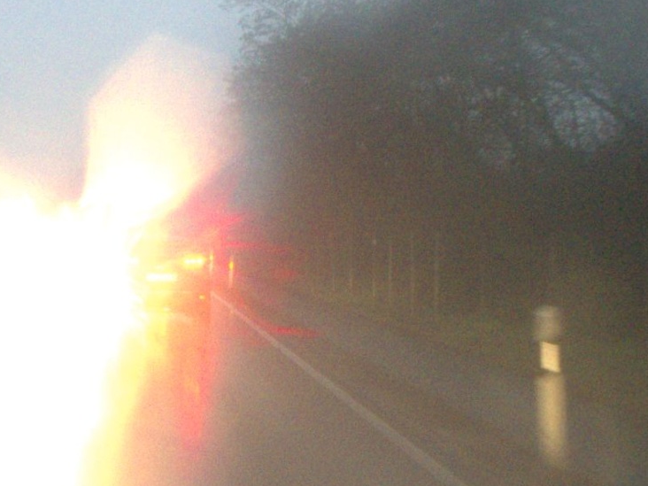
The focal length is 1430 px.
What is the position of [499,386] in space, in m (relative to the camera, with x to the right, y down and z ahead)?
(1.21, 0.95, 10.14)

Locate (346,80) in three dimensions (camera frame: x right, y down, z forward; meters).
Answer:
(0.48, -3.43, 31.74)

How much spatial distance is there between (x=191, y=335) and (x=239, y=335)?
31.6 inches

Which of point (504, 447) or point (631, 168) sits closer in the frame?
point (504, 447)

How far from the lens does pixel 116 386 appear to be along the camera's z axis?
77.5 feet

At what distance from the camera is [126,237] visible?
23.8 m

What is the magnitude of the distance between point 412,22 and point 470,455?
1684 centimetres

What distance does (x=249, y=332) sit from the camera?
23.9 metres

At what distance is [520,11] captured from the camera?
27.2 metres

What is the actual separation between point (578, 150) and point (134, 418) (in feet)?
35.8

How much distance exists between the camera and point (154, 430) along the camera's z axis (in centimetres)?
2369

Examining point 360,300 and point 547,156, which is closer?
point 547,156

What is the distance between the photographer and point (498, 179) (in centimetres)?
3518

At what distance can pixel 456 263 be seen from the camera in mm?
38200

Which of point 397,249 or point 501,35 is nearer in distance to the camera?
point 501,35

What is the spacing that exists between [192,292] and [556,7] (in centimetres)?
768

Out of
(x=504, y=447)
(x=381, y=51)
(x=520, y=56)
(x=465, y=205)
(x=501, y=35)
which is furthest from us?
(x=465, y=205)

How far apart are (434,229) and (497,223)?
708cm

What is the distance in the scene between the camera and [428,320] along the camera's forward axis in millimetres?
31368

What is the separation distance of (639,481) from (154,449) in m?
13.9

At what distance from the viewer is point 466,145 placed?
36.1 m

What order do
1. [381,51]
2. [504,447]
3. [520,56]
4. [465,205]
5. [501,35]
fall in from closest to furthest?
1. [504,447]
2. [520,56]
3. [501,35]
4. [381,51]
5. [465,205]

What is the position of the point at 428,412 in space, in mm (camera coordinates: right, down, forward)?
(1014, 1580, 14110)
